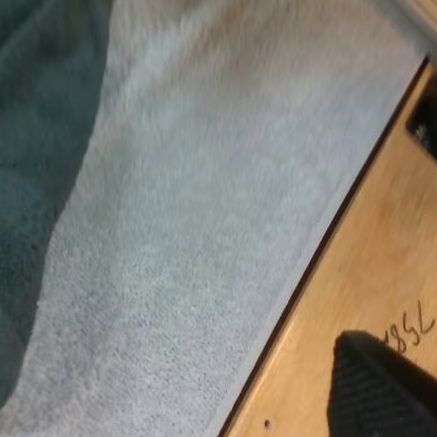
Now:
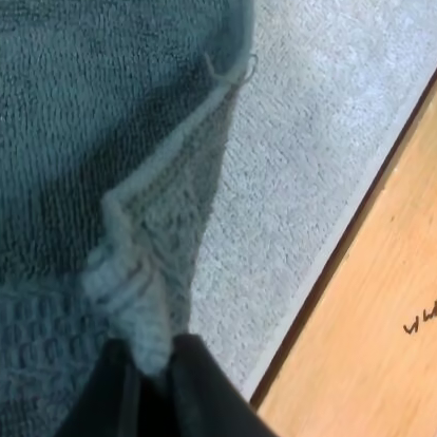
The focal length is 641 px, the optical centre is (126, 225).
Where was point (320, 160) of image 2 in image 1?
[275, 228]
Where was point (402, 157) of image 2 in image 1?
[339, 228]
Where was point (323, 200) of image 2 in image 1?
[281, 254]
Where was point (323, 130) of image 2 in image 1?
[275, 208]
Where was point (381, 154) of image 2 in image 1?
[322, 226]
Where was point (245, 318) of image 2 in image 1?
[231, 331]
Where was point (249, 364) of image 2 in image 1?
[237, 365]
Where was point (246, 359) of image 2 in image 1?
[234, 360]
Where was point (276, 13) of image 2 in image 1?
[231, 135]
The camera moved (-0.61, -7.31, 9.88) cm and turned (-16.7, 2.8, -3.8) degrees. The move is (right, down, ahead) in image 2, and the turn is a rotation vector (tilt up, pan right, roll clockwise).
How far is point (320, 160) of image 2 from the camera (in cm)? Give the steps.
Same point in image 1: (275, 228)
Lens distortion: small
Without the rotation = (275, 228) rotated by (16.7, -2.8, 3.8) degrees = (253, 46)
Parallax in y = 46 − 160 = -114 px
Pixels from centre = 46 − 225 = -179 px
Depth = (focal length × move down − pixels from centre × move ahead) ÷ parallax = (641 × (-7.31) − (-179) × 9.88) ÷ (-114) = (-4685.71 − (-1768.52)) ÷ (-114) = -2917.19 ÷ (-114) = 25.6 cm
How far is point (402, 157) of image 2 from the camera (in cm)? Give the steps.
Same point in image 1: (339, 228)
Lens distortion: small
Without the rotation = (339, 228) rotated by (16.7, -2.8, 3.8) degrees = (318, 51)
Parallax in y = 51 − 157 = -106 px
Pixels from centre = 51 − 225 = -174 px
Depth = (focal length × move down − pixels from centre × move ahead) ÷ parallax = (641 × (-7.31) − (-174) × 9.88) ÷ (-106) = (-4685.71 − (-1719.12)) ÷ (-106) = -2966.59 ÷ (-106) = 28.0 cm
